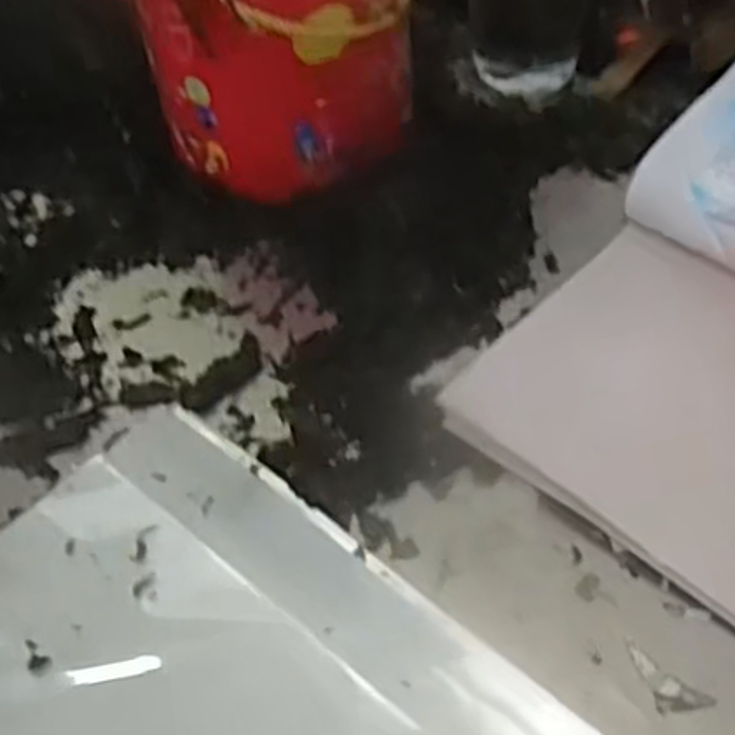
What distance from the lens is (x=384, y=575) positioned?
1.631ft

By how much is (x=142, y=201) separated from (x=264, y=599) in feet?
0.972

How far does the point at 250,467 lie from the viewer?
0.531m

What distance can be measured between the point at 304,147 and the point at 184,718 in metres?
0.330

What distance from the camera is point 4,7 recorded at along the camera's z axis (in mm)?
709

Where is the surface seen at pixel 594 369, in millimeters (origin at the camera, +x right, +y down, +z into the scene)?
(124, 1, 570)

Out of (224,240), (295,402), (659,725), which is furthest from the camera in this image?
(224,240)

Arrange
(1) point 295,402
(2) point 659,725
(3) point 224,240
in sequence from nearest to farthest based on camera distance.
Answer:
(2) point 659,725 < (1) point 295,402 < (3) point 224,240

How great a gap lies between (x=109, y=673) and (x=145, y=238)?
284 mm

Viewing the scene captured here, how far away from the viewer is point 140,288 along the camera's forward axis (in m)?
0.641

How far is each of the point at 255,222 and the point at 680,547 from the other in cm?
32.1

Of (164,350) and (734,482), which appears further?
(164,350)

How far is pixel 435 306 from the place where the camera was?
0.615 meters

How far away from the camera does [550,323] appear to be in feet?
1.976

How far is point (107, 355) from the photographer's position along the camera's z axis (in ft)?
2.016

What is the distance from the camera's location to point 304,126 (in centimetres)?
62.5

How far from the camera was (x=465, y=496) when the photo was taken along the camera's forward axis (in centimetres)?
53.9

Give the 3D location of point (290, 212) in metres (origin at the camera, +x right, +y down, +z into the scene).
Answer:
(-0.046, -0.095, 0.666)

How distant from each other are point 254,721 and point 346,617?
0.059 metres

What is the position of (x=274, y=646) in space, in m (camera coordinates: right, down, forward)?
(-0.040, 0.124, 0.475)

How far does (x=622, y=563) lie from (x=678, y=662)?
5.4 centimetres

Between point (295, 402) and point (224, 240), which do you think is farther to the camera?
point (224, 240)
